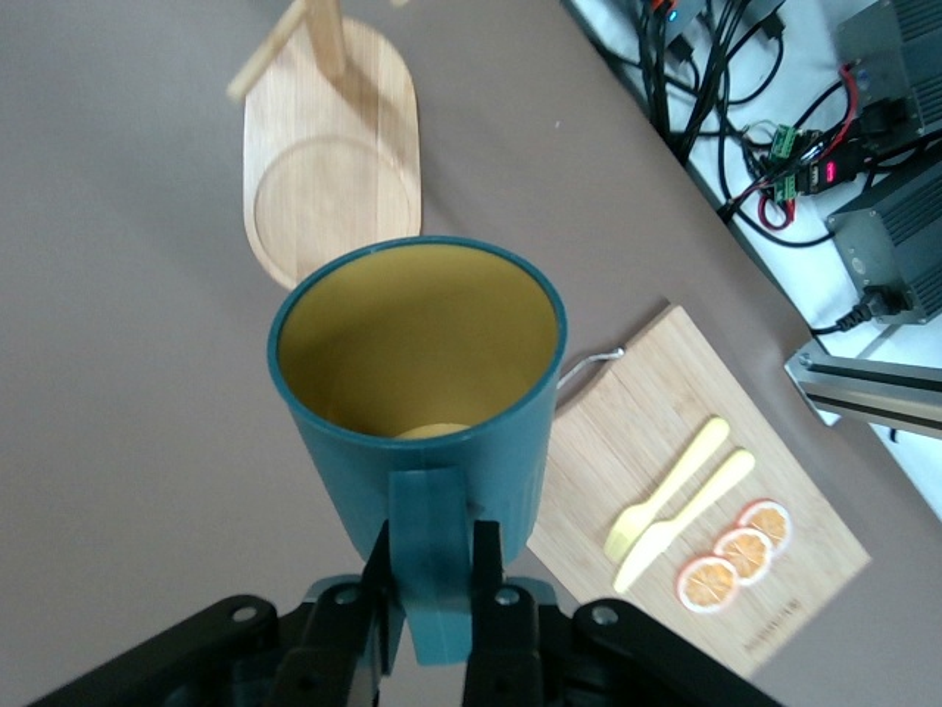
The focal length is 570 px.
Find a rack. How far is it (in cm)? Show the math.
Position in the image: (331, 193)
Opposite edges: (243, 151), (417, 129)
Apparent size = √((417 - 243)² + (151 - 129)²) = 175 px
Physical size ≈ 13.4 cm
Depth = focal length × physical size / apparent size = 570 × 13.4 / 175 = 43.6 cm
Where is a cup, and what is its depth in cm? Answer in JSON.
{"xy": [420, 399], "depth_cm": 22.8}
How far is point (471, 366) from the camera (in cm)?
21.7
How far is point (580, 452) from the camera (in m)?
0.49
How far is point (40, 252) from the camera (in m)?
0.43
